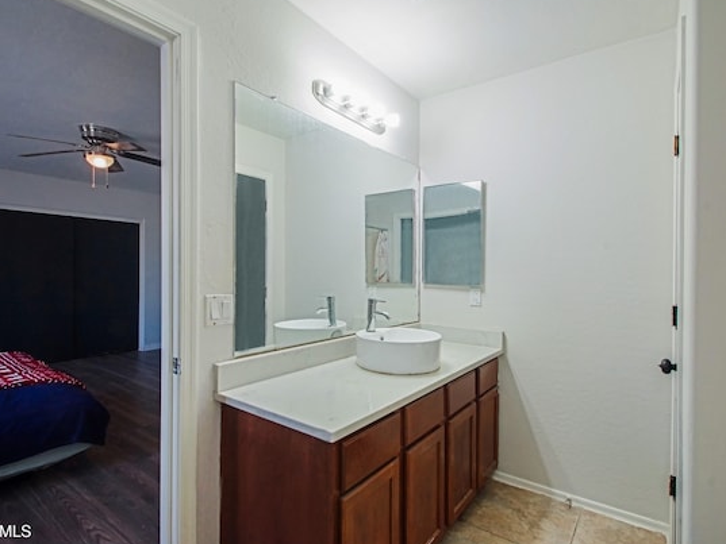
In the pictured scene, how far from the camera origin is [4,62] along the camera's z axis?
2.02 metres

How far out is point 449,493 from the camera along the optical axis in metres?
1.65

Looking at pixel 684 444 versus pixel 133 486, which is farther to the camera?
pixel 133 486

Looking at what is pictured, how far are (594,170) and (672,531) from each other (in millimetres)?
1632

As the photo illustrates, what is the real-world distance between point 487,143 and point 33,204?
522 centimetres

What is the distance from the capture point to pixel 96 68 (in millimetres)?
2088

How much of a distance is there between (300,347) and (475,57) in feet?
5.75

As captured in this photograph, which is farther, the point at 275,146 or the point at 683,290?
the point at 275,146

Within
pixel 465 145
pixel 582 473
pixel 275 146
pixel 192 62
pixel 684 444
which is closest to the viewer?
pixel 684 444

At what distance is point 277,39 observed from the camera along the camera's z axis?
1.58 meters

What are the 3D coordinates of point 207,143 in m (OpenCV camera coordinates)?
(-0.55, -0.46, 1.35)

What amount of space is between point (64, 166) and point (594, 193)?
511 cm

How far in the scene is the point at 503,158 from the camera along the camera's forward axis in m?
2.20

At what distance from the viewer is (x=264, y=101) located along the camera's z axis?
1541 mm

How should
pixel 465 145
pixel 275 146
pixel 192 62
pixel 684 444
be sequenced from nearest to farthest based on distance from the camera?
pixel 684 444
pixel 192 62
pixel 275 146
pixel 465 145

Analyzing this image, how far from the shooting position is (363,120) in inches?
81.3

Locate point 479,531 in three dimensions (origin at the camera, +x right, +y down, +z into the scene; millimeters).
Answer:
(550, 1225, 1790)

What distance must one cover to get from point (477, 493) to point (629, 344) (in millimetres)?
1085

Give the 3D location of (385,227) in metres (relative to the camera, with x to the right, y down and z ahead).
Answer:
(0.15, -0.28, 2.38)

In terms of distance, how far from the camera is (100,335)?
522 cm

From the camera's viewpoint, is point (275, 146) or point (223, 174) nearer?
point (223, 174)

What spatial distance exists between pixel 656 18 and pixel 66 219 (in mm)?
6054

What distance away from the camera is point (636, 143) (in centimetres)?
182
